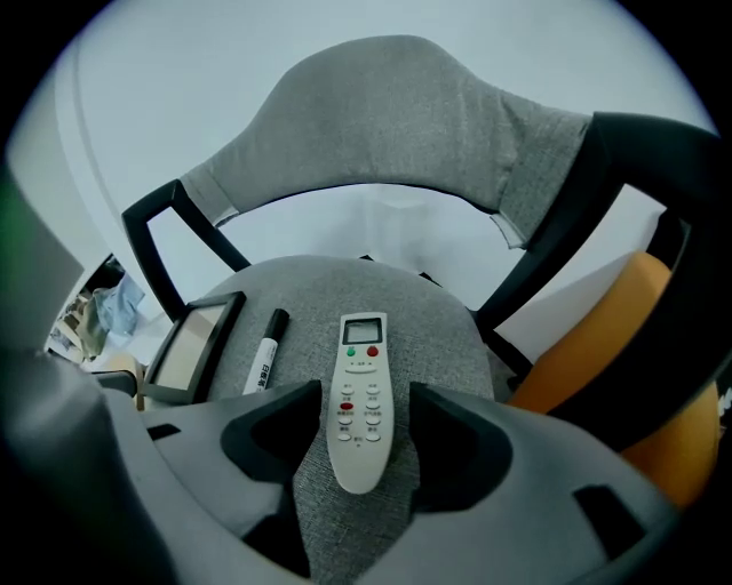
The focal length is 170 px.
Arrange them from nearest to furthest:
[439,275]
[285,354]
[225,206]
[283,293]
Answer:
1. [285,354]
2. [283,293]
3. [225,206]
4. [439,275]

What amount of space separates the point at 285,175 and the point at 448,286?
633 millimetres

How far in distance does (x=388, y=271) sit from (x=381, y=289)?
0.134 ft

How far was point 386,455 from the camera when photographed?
72mm

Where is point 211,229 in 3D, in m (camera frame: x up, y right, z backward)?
(0.123, -0.281, -0.242)

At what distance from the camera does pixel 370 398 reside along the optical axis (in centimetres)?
9.8

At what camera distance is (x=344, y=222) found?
27.97 inches

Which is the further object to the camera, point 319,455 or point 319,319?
point 319,319

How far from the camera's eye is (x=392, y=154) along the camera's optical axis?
0.705 feet

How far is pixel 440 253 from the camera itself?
0.606 m

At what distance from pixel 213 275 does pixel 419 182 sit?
742 mm

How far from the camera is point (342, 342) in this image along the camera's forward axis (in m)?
0.136

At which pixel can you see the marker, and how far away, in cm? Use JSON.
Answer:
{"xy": [265, 353], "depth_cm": 13.9}

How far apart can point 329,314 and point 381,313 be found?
60 millimetres

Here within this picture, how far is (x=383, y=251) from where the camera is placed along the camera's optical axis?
73.2 centimetres

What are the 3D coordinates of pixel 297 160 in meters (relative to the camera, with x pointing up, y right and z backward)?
(0.238, -0.118, -0.246)

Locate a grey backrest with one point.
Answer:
(399, 113)

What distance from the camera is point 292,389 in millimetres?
78

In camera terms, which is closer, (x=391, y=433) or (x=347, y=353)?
(x=391, y=433)
